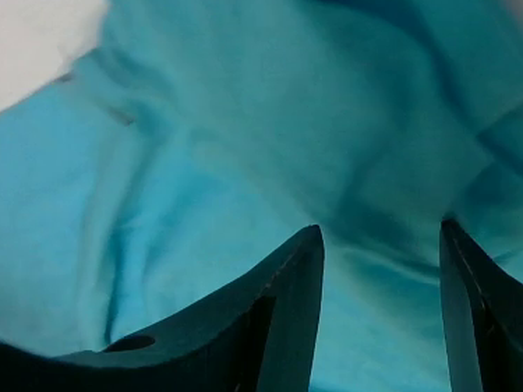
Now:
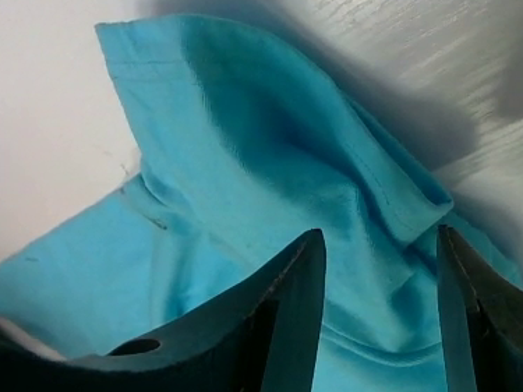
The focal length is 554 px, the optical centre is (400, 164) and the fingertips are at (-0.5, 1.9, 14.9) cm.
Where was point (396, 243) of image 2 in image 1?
[472, 125]
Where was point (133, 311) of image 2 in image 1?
[51, 252]
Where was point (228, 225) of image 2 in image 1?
[229, 110]
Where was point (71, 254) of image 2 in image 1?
out of view
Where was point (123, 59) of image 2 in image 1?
out of view
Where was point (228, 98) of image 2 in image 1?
out of view
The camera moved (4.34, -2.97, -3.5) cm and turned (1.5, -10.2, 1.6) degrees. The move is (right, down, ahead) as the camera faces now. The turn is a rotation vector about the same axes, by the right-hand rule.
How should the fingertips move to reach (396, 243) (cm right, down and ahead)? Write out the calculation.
Same point in image 1: (472, 125)
Lens distortion: small
With the camera's turn undone = (472, 125) rotated by (-1.5, 10.2, -1.6) degrees = (575, 135)
Disparity in x = 575 - 396 = 179 px
Pixels from centre = 575 - 400 = 175 px
Depth = (focal length · move right - pixels from centre · move ahead) / disparity = (554 · 4.34 - 175 · (-3.5)) / 179 = (2404.36 - (-612.5)) / 179 = 3016.86 / 179 = 16.9 cm
Right of the camera = (x - centre x) · depth / focal length = (396 - 400) · 16.9 / 554 = -0.1 cm
Down from the camera = (y - centre y) · depth / focal length = (243 - 164) · 16.9 / 554 = 2.4 cm
From the fingertips = (right, down, depth) - fingertips = (-0.1, 2.4, 16.9) - (-0.5, 1.9, 14.9) = (0.4, 0.5, 2.0) cm
Between the fingers? maybe
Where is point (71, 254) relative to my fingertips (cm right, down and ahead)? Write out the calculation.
Same point in image 1: out of view, so can't triangulate
Depth by eye ≈ 31.4 cm
Right of the camera ≈ -18.9 cm
Down from the camera ≈ 5.2 cm
From the fingertips = (right, down, depth) - fingertips = (-18.9, 5.2, 31.4) - (-0.5, 1.9, 14.9) = (-18.4, 3.3, 16.5) cm
Between the fingers? no
